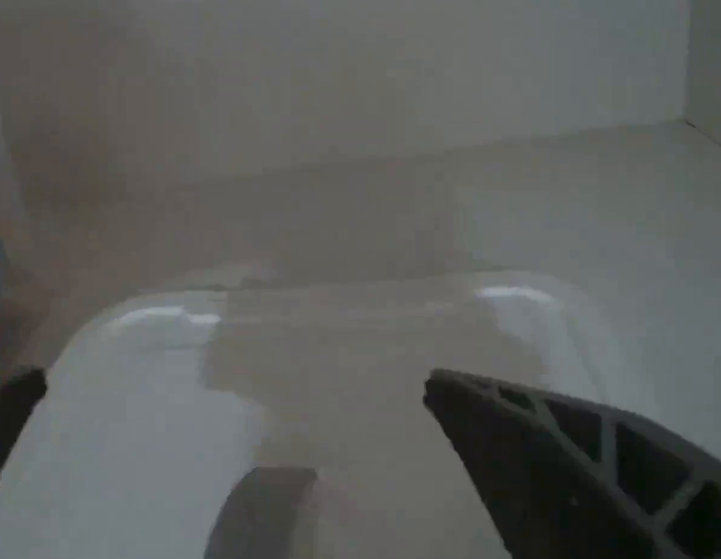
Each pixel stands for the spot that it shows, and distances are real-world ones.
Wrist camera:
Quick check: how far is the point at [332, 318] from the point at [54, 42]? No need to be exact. 38 centimetres
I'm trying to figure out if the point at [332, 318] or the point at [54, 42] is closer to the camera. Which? the point at [332, 318]
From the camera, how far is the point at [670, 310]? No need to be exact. 33 centimetres
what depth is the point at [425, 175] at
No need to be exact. 50 centimetres
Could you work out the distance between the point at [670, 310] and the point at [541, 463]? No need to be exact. 28 centimetres
